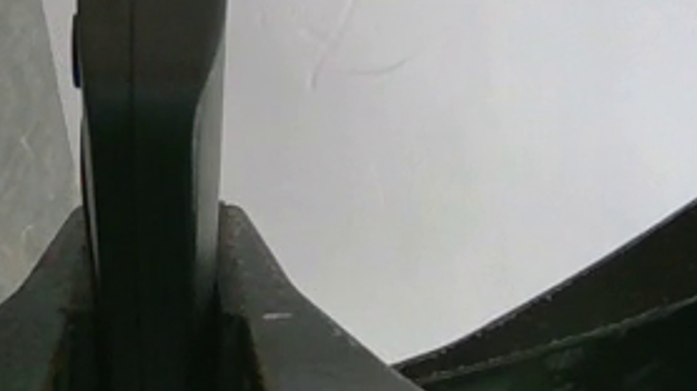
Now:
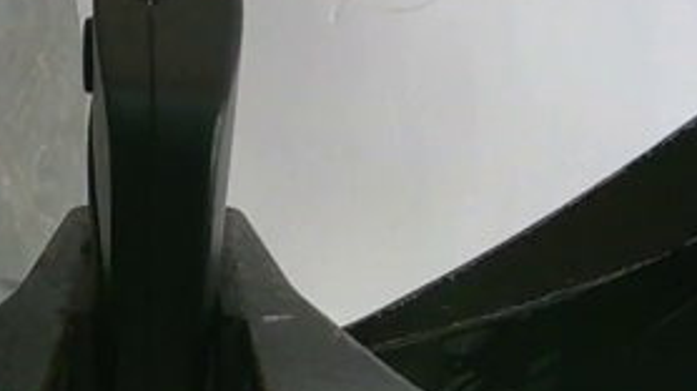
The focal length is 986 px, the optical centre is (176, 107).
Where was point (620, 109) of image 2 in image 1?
[598, 154]
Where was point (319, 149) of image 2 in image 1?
[306, 213]
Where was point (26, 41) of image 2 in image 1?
[8, 123]
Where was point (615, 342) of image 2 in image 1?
moved
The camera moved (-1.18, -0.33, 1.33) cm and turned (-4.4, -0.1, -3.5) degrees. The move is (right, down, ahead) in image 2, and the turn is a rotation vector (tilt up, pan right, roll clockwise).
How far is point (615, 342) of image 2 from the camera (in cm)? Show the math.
Match in image 1: it moved, so can't triangulate
Depth by eye ≈ 18.2 cm
